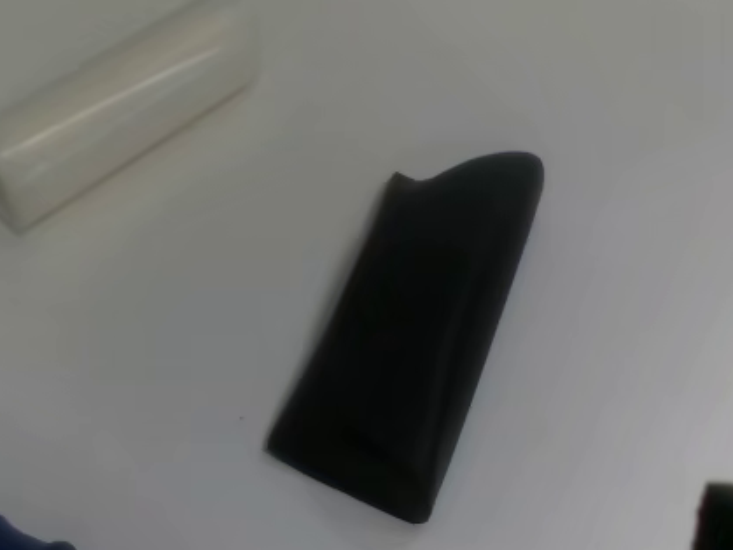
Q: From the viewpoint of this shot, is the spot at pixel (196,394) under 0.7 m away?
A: Yes
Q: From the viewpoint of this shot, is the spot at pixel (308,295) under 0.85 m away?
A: Yes
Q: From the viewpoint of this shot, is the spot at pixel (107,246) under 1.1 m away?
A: Yes
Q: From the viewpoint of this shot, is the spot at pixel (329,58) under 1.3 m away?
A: Yes
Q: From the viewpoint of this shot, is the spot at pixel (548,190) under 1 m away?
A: Yes
